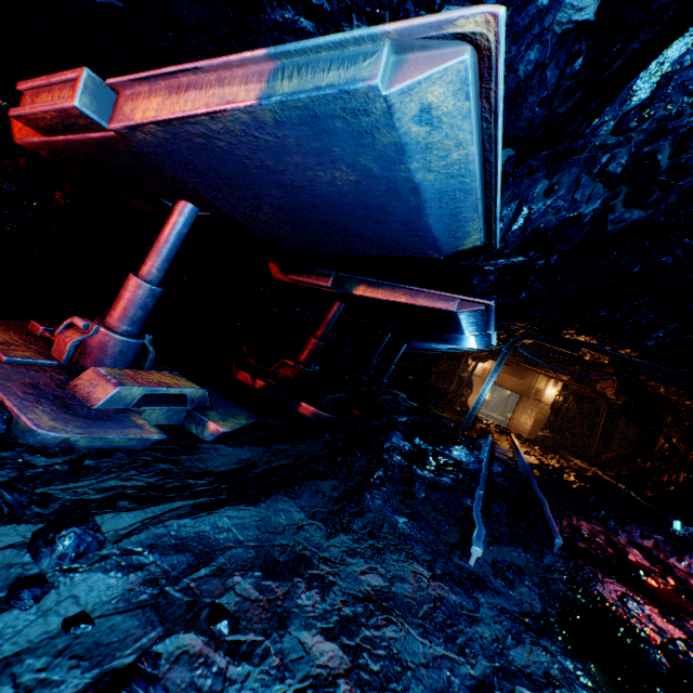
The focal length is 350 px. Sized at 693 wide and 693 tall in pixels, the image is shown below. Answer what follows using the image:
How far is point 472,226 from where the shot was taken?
7.52 ft

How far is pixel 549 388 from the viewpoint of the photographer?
1998 cm

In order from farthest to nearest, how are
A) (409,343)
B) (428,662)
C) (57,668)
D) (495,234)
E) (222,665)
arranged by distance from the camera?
1. (409,343)
2. (495,234)
3. (428,662)
4. (222,665)
5. (57,668)

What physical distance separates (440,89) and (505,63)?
51 cm

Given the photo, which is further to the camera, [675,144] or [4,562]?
[675,144]

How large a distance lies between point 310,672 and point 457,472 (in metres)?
4.32

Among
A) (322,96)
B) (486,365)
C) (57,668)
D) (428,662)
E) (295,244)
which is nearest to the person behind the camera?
(57,668)

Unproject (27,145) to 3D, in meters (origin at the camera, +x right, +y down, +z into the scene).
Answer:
(-2.12, -1.34, 2.31)

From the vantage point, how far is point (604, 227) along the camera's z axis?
3.04 m

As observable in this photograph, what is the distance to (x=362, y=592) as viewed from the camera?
1.78 meters

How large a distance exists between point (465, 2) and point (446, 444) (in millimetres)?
7255

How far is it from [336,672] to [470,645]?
86 cm

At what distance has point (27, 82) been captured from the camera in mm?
1963

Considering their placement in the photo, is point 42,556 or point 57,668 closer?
point 57,668

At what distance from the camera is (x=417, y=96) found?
129 cm

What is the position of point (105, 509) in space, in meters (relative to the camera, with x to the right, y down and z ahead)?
(-1.07, 0.72, 1.54)

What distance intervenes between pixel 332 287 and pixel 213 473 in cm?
282

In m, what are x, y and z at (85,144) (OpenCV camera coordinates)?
(-1.58, -1.22, 2.09)

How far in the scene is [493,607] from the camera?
7.08 feet

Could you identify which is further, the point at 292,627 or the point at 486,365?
the point at 486,365

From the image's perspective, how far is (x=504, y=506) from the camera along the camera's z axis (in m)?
4.53

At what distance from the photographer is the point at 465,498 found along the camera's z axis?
4125mm

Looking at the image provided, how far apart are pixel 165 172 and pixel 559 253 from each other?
5.85 metres
